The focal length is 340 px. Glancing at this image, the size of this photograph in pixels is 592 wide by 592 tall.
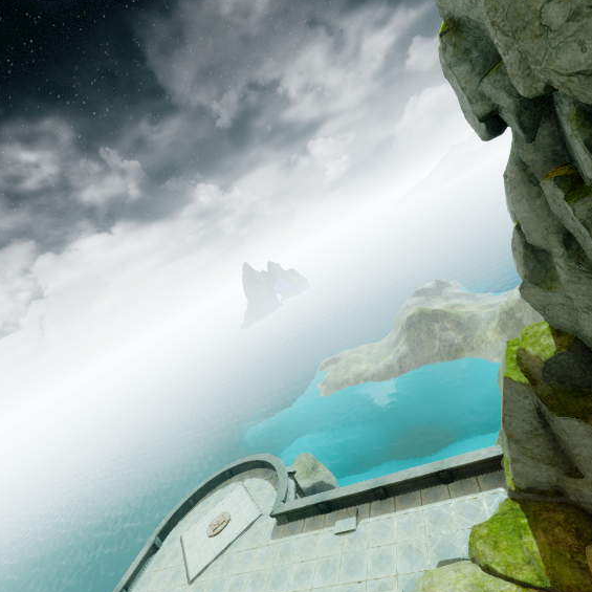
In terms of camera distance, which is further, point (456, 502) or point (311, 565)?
point (311, 565)

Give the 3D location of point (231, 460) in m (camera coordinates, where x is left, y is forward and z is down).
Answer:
(13.16, 68.23, 33.46)

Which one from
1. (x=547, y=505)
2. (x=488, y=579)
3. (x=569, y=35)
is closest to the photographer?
(x=569, y=35)

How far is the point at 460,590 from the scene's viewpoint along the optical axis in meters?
12.4

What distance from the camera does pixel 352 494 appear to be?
1929cm

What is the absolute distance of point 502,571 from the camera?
12104mm

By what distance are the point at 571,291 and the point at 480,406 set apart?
36.0 metres

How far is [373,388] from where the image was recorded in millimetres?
55013

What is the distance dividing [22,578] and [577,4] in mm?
116214

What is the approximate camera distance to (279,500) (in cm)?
2221

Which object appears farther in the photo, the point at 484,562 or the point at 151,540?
the point at 151,540

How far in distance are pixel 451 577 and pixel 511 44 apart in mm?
17331

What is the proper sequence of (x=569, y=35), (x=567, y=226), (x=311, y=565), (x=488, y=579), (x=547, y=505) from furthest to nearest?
(x=311, y=565) > (x=547, y=505) > (x=488, y=579) > (x=567, y=226) > (x=569, y=35)

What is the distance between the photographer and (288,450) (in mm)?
51156

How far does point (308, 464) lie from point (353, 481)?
18.2 ft

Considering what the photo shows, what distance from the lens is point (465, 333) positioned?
161ft

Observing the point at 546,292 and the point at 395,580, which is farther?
the point at 395,580

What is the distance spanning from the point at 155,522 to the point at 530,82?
83891 mm

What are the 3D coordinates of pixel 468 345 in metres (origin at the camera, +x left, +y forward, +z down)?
(-24.74, 47.82, 7.06)

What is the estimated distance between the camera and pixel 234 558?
821 inches

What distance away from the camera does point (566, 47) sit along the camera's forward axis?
512 centimetres

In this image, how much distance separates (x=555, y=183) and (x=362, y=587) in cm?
1765

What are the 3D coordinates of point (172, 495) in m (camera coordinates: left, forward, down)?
(26.65, 72.56, 43.01)
